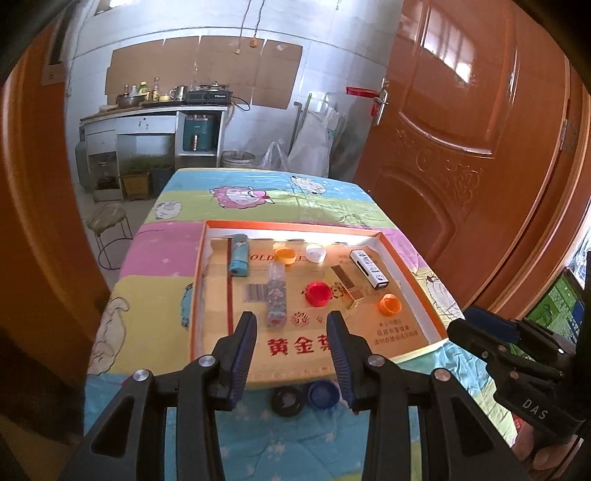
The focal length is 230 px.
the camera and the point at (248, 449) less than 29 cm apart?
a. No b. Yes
b

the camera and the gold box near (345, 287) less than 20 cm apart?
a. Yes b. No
b

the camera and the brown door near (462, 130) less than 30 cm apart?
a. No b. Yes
a

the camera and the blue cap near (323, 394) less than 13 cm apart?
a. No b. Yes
a

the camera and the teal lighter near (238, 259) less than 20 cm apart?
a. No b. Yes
a

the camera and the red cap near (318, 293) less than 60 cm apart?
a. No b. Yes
b

